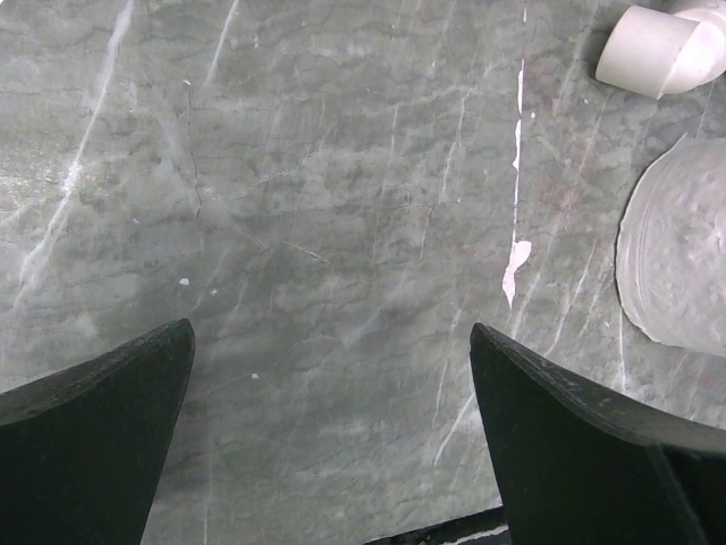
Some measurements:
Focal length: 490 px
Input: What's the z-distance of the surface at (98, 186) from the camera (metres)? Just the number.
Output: 0.156
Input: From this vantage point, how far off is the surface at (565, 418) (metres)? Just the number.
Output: 0.088
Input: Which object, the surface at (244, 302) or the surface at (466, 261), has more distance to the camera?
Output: surface at (466, 261)
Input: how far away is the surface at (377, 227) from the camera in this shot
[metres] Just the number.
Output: 0.203
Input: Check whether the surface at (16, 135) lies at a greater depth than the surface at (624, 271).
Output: no
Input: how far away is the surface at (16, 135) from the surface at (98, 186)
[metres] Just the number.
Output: 0.026
